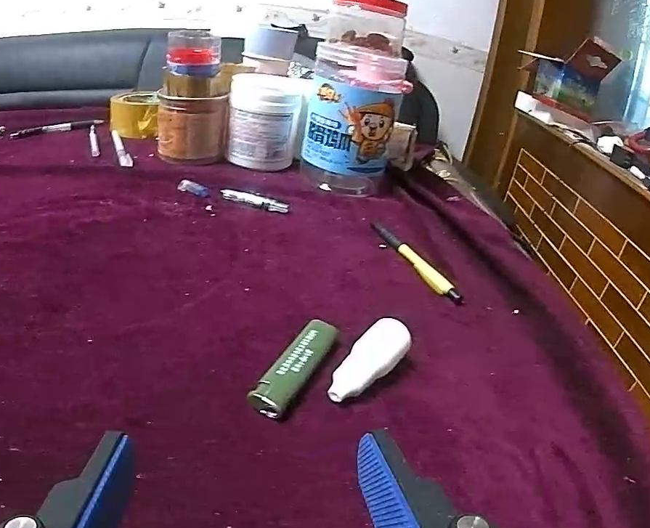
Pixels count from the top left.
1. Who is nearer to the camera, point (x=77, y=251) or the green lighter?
the green lighter
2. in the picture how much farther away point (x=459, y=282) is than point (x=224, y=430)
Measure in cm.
roughly 17.8 cm
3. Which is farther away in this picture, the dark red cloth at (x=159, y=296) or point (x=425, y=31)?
point (x=425, y=31)
